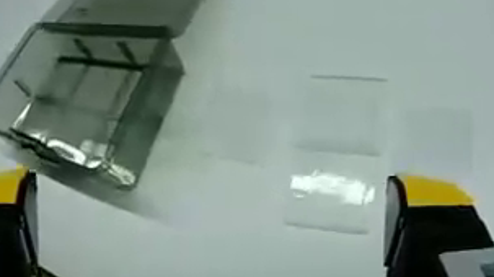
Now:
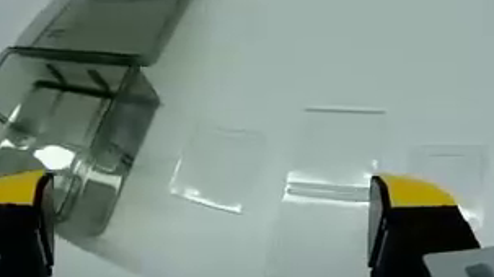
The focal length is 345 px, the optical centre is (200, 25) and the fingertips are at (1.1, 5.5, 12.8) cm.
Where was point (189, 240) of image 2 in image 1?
[213, 191]
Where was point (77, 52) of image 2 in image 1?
[106, 26]
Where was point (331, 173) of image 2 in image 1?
[339, 131]
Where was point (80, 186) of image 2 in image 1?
[107, 149]
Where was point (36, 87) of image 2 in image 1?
[60, 62]
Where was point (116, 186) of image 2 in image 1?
[146, 146]
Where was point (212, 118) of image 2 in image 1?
[231, 85]
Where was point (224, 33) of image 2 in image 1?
[241, 12]
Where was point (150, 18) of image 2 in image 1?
out of view
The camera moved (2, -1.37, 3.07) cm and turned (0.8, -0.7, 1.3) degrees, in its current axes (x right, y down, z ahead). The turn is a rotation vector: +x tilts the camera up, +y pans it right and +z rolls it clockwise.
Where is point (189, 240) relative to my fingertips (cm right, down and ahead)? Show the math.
Same point in image 1: (213, 191)
Lens distortion: too large to triangulate
Depth: about 16.8 cm
Right of the camera: about -0.6 cm
Down from the camera: about 12.2 cm
Offset = (right, down, depth) - fingertips = (-0.6, 12.2, 16.8) - (1.1, 5.5, 12.8) = (-1.7, 6.7, 4.0) cm
Between the fingers? no
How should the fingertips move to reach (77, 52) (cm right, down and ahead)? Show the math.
Same point in image 1: (106, 26)
Lens distortion: too large to triangulate
Depth: about 25.2 cm
Right of the camera: about -9.4 cm
Down from the camera: about 2.1 cm
Offset = (right, down, depth) - fingertips = (-9.4, 2.1, 25.2) - (1.1, 5.5, 12.8) = (-10.5, -3.4, 12.4) cm
Between the fingers? no
